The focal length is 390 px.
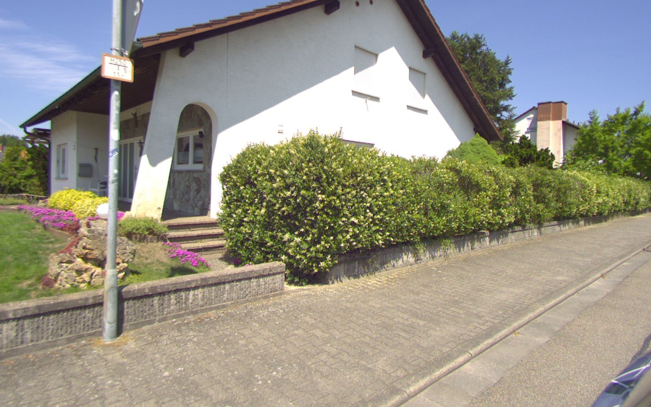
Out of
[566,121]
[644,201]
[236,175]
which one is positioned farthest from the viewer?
[566,121]

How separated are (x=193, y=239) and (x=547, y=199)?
9.96 meters

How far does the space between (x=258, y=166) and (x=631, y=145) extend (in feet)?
91.0

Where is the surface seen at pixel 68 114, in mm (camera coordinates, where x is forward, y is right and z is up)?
(14258, -9658, 3219)

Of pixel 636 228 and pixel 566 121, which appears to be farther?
pixel 566 121

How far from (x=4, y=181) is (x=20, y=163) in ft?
3.57

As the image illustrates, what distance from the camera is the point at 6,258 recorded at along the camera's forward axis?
221 inches

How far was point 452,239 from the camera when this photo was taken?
792 cm

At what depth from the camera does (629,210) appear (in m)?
20.8

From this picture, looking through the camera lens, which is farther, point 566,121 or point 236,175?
point 566,121

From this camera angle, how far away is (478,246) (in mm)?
8838

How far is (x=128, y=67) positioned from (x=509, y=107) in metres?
32.5

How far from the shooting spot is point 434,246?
7460 mm

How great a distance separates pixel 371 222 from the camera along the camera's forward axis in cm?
582

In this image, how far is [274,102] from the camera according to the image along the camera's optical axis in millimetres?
9551

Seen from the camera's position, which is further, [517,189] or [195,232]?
[517,189]

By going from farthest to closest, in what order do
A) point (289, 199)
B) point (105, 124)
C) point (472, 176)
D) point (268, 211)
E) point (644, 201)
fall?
point (644, 201), point (105, 124), point (472, 176), point (268, 211), point (289, 199)

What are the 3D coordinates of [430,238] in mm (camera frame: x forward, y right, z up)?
(7376, 1929, -622)

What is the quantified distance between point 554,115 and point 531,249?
110 ft

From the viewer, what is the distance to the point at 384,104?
41.4 ft

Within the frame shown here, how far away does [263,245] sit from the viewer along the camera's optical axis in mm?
6279

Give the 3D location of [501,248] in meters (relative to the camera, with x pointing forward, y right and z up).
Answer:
(9.04, 3.93, -0.97)

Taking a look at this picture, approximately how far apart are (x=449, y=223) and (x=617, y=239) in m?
7.32
